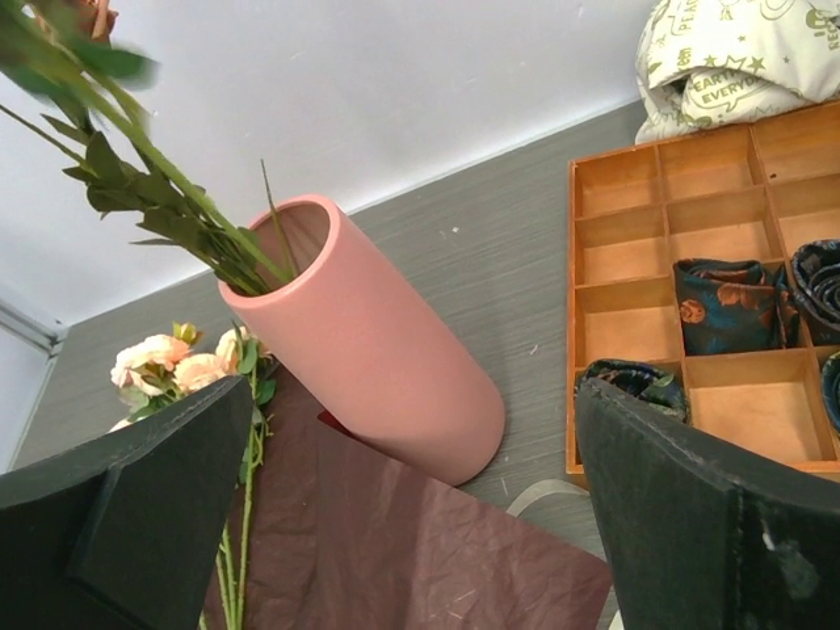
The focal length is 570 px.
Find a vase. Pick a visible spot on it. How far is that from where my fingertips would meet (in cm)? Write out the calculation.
Where the fingertips would meet: at (408, 391), depth ~ 14.9 cm
Vase: at (347, 324), depth ~ 34.0 cm
Forward = object depth - fingertip depth = 34.0 - 14.9 = 19.1 cm
Right of the fingertips ~ -4.0 cm
Down from the fingertips ~ -1.6 cm
Total distance = sqrt(forward**2 + right**2 + down**2) = sqrt(19.1**2 + (-4.0)**2 + (-1.6)**2) = 19.6 cm
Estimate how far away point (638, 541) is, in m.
0.108
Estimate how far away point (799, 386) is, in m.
0.427
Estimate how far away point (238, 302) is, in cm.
32.7
